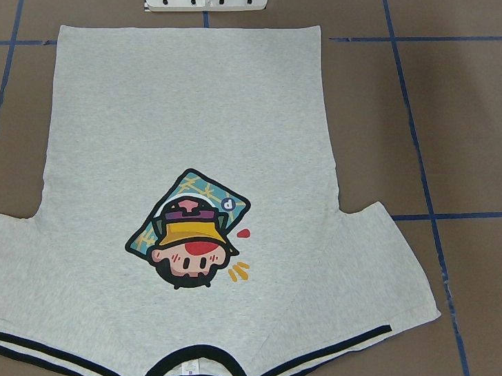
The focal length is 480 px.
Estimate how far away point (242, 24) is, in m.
1.021
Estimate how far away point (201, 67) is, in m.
0.964
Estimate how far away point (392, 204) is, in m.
0.862
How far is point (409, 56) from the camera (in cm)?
101.1
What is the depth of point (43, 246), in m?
0.795
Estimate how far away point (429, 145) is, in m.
0.921
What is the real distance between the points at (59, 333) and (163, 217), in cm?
24.3
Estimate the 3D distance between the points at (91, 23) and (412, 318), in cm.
84.6
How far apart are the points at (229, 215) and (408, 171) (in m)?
0.346
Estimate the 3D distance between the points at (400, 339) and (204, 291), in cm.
32.5
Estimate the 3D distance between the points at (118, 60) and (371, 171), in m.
0.545
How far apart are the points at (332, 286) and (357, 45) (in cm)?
51.4
